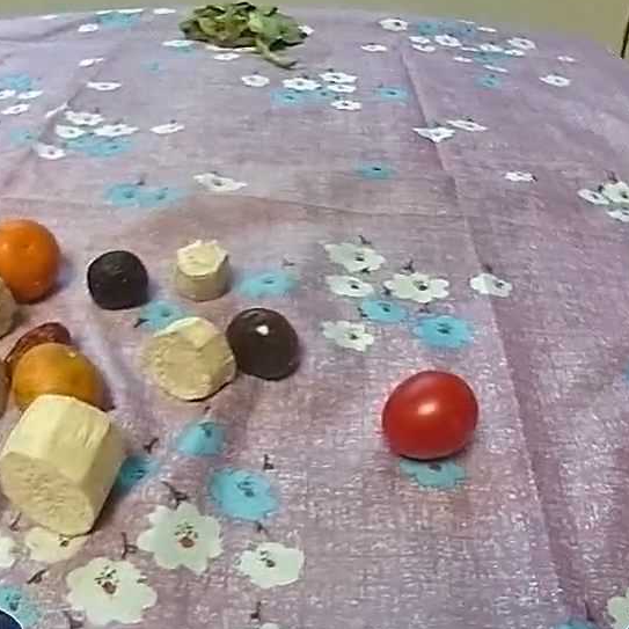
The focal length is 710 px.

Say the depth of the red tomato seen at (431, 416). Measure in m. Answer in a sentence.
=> The camera is 0.227 metres from the red tomato seen at (431, 416).
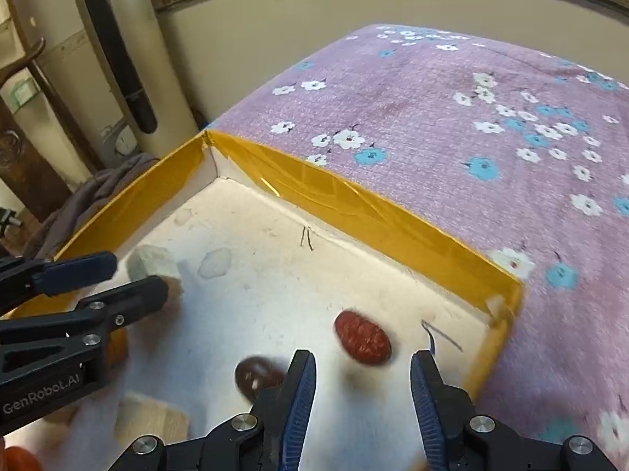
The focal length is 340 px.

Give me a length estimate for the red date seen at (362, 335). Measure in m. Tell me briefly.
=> Around 0.032 metres, longest side.
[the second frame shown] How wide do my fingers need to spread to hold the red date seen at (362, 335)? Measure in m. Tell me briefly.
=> Approximately 0.020 metres.
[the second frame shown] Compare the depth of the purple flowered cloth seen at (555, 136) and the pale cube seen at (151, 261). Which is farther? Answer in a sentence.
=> It would be the purple flowered cloth.
